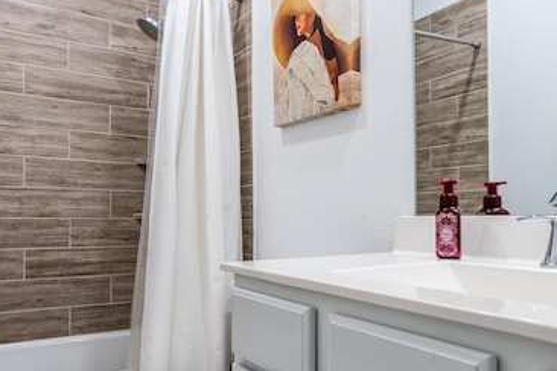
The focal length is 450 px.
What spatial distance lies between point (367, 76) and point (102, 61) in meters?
1.51

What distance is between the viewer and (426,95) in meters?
1.21

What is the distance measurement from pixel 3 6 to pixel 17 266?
1.19 metres

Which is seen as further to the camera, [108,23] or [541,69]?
[108,23]

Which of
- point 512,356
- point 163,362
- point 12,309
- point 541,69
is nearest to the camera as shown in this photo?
point 512,356

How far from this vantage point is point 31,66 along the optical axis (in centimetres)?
209

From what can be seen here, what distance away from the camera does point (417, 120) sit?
48.0 inches

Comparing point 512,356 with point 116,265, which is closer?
point 512,356

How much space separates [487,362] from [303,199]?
3.70 ft

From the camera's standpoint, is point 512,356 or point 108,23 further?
point 108,23

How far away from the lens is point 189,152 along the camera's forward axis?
5.74 ft

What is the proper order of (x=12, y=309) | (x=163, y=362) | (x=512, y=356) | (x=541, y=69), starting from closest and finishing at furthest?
1. (x=512, y=356)
2. (x=541, y=69)
3. (x=163, y=362)
4. (x=12, y=309)

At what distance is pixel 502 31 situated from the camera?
1.08 m

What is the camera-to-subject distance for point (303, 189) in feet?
5.21

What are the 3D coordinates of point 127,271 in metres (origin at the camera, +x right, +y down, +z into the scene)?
(-0.79, 0.45, 2.28)

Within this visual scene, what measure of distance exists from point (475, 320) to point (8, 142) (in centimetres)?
214

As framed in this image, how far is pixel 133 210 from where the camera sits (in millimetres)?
2324

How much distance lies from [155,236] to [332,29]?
94 centimetres

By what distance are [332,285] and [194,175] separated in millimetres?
1156

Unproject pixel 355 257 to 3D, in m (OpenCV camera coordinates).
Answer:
(0.18, 0.18, 1.11)

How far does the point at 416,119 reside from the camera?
122 cm

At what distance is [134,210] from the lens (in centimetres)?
233

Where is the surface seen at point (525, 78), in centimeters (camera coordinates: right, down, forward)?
(53, -23, 103)
